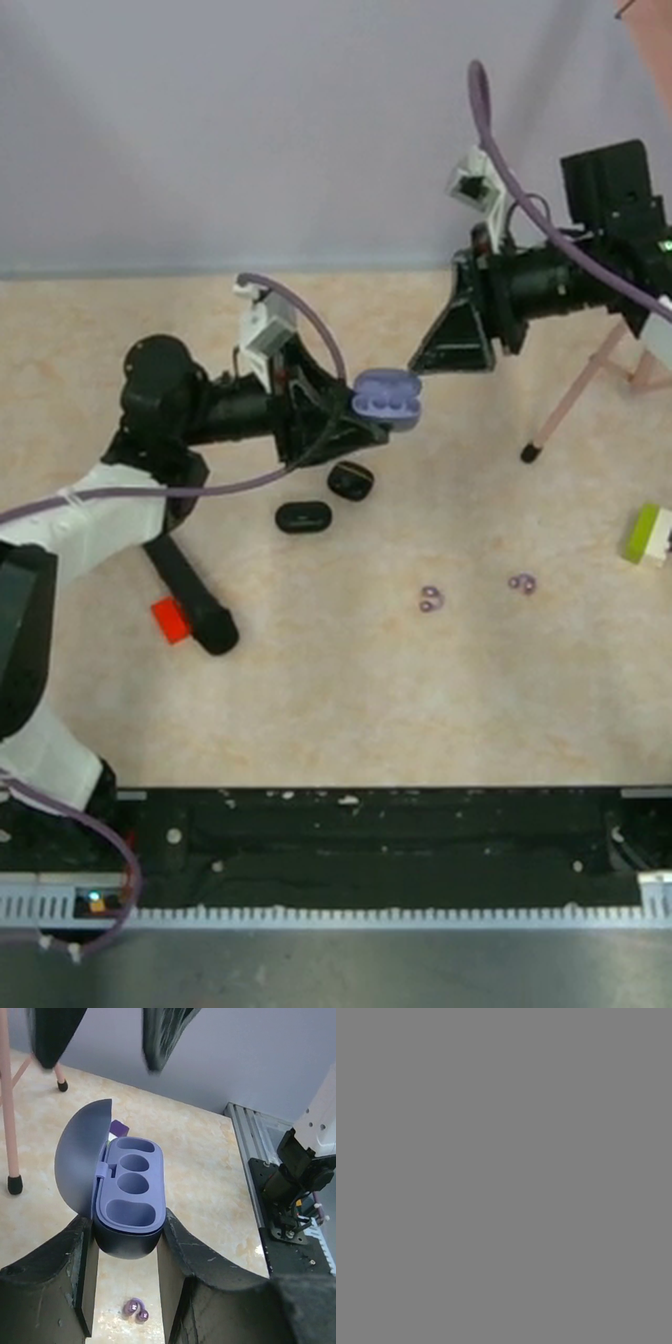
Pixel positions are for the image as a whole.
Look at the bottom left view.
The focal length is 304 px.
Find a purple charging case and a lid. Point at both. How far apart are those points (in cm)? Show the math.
Purple charging case: pixel (130, 1197), depth ≈ 11.6 cm
Lid: pixel (77, 1163), depth ≈ 11.7 cm
Offset in the image plane ≈ 2.4 cm
Depth offset = 11.7 - 11.6 = 0.1 cm
Distance = √(offset in the image plane² + depth offset²) = √(2.4² + 0.1²) = 2.4 cm
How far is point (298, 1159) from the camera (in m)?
0.47
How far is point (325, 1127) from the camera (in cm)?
41.5
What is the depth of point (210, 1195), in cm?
53.5
